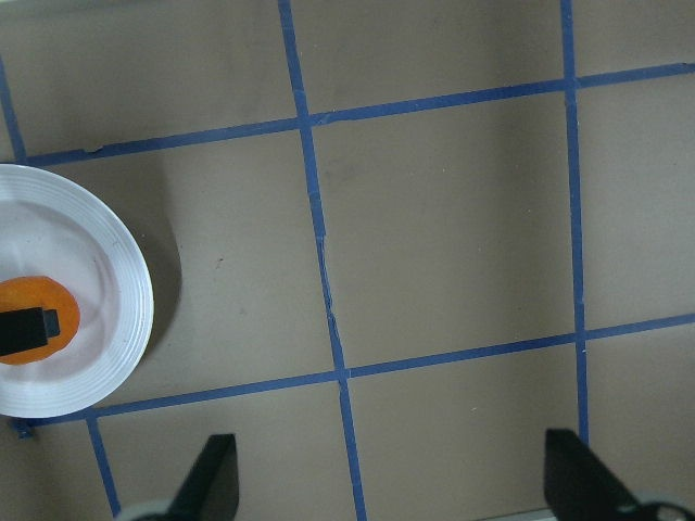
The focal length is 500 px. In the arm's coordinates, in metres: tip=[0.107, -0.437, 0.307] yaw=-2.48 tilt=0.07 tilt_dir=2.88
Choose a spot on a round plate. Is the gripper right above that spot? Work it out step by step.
Round plate: at (61, 233)
Going straight down, the gripper lands at: (348, 271)
Gap right in the image ≈ -0.248 m
Gap up in the image ≈ 0.044 m
Image right, in the arm's axes = (cos(yaw), sin(yaw)) = (cos(-2.48), sin(-2.48)) = (-0.789, -0.614)
Image up, in the arm's axes = (-sin(yaw), cos(yaw)) = (0.614, -0.789)
Move = gap right × image right + gap up × image up = -0.248 × (-0.789, -0.614) + 0.044 × (0.614, -0.789) = (0.223, 0.118) m
New position = tip + move = (0.107, -0.437) + (0.223, 0.118) = (0.330, -0.319) m
Distance to move = √(0.223² + 0.118²) = 0.252 m
Lined up (within 0.02 m)? 0.252 ≥ 0.02, so no
